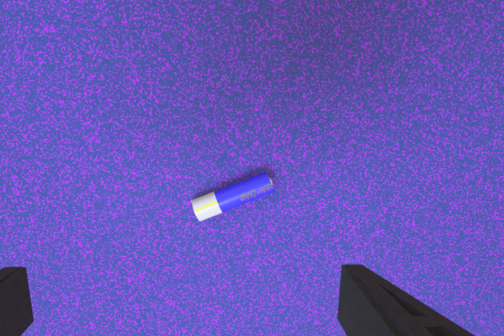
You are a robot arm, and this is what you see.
fingertip line-up move for the point at column 5, row 108 = 4.8 inches left, 1.9 inches up
the battery at pixel column 232, row 196 horizontal offset from tool tip = 0.6 inches right
end effector to the battery at pixel column 232, row 196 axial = 4.5 inches
Euclidean distance to the point at column 80, row 262 from fingertips = 6.3 inches
forward gap from fingertips along the gripper's pointing direction to the point at column 5, row 108 = 5.0 inches
